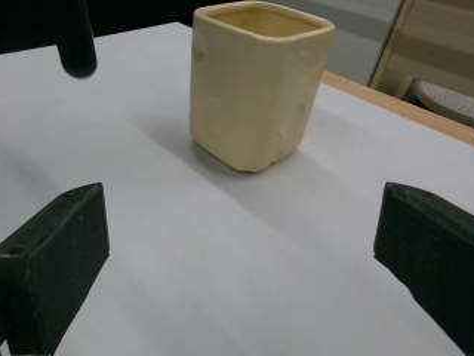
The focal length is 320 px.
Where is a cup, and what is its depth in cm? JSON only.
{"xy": [256, 82], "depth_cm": 20.6}
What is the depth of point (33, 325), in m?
0.062
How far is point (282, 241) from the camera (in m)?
0.214
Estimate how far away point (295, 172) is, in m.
0.271
